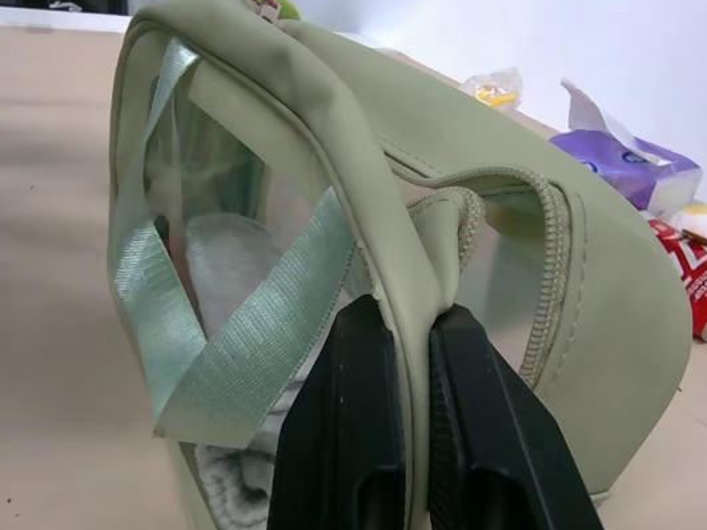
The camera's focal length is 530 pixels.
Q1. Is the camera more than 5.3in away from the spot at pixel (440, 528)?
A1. No.

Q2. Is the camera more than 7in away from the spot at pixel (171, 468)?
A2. Yes.

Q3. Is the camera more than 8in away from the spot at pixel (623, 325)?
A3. No.

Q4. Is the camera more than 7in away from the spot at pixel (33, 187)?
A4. Yes.

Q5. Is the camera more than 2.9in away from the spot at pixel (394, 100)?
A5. Yes.

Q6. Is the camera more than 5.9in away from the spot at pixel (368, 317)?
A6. No.

